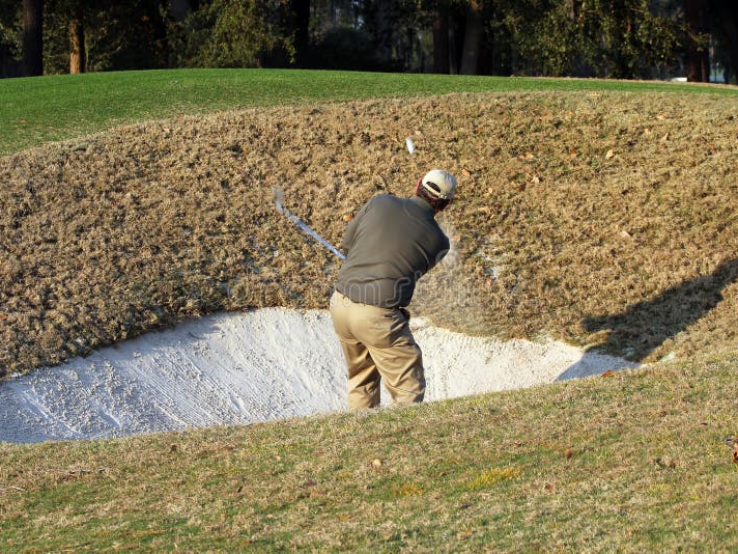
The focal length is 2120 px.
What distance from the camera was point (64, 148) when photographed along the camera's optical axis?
29539mm

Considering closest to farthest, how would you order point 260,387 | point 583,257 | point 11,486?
1. point 11,486
2. point 260,387
3. point 583,257

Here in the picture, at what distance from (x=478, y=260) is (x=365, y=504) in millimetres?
14331

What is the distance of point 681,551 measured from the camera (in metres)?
9.28

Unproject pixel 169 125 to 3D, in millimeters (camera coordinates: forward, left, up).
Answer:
(31781, 2985, 2272)

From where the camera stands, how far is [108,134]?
30923 mm

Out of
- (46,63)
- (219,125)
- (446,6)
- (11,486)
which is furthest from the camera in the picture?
(46,63)

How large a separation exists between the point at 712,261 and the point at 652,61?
32909mm

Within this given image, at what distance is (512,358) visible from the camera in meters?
22.3

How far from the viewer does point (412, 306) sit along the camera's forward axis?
23956 millimetres

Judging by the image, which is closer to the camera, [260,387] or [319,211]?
[260,387]

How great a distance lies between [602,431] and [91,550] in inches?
156

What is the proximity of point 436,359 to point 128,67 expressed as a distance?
157 feet

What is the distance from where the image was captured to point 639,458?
12054 mm

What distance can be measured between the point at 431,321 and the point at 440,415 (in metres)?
8.93

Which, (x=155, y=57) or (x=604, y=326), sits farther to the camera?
(x=155, y=57)

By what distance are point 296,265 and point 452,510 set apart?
47.6ft

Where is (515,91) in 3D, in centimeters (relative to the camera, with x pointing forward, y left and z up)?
(3467, -240, 302)

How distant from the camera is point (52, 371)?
20048mm

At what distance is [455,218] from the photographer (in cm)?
2731

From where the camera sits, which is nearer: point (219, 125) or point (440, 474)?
point (440, 474)

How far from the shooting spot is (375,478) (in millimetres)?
12188

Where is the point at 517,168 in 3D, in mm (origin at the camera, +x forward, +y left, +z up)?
(29557, -2072, 1509)
